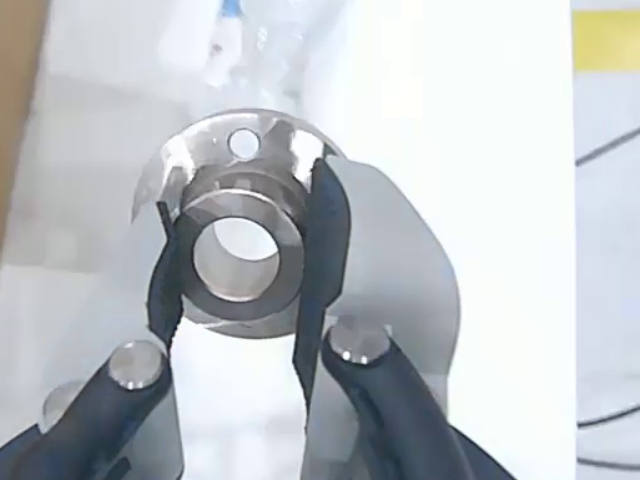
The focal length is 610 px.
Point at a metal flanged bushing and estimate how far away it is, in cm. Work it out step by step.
Position in the image: (235, 176)
Opposite edges: (199, 321), (252, 110)
Span in pixels = √((252 - 199)² + (321 - 110)²) = 218 px
Actual span ≈ 4.8 cm
Distance = focal length · actual span / span in pixels = 610 · 4.8 / 218 = 13.4 cm
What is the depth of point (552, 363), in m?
0.295
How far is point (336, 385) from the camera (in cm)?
8.4
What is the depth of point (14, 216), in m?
0.367
